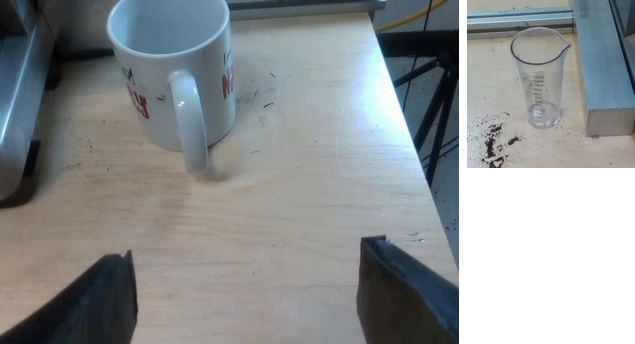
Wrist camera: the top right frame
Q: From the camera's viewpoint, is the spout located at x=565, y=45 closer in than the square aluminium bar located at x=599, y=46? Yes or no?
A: Yes
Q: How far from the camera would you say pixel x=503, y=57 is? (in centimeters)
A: 47.4 cm
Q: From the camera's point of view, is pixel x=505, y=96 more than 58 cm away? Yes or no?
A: No
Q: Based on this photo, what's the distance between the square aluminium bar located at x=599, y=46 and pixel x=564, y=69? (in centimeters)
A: 6.6 cm
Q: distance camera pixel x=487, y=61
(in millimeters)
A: 471 mm
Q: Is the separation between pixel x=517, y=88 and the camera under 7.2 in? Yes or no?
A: No
